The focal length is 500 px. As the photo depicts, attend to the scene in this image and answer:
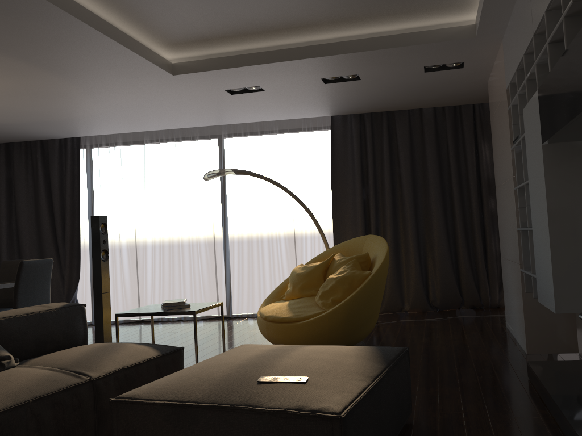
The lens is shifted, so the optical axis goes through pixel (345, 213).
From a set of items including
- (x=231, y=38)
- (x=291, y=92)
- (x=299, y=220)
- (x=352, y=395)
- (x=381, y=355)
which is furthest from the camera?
(x=299, y=220)

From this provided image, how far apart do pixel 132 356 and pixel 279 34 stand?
8.85 feet

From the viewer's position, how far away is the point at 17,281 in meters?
4.18

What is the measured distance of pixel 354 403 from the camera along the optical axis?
1864mm

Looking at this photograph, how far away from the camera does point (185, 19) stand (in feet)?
12.2

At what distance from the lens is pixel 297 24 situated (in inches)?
155

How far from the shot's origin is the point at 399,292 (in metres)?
6.24

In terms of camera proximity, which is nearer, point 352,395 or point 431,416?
point 352,395

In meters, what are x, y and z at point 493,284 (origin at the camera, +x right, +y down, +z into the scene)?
(1.80, 0.88, 6.11)

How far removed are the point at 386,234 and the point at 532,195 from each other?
3.09 meters

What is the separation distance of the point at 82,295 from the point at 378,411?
6.13 m

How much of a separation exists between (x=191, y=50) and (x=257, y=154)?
96.4 inches

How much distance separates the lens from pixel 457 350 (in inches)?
164

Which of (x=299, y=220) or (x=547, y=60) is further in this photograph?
(x=299, y=220)

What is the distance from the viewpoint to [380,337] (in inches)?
192

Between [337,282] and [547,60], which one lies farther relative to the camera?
[337,282]

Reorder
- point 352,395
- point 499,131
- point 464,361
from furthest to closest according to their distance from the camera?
point 499,131
point 464,361
point 352,395

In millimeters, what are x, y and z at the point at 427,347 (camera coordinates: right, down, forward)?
(700, 1166, 4322)

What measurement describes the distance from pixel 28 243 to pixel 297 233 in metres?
3.65

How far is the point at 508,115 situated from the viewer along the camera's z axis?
3989 mm

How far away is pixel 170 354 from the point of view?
2945 millimetres

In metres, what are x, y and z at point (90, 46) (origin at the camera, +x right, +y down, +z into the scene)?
(-1.87, -1.22, 3.66)

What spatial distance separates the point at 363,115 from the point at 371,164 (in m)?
0.65
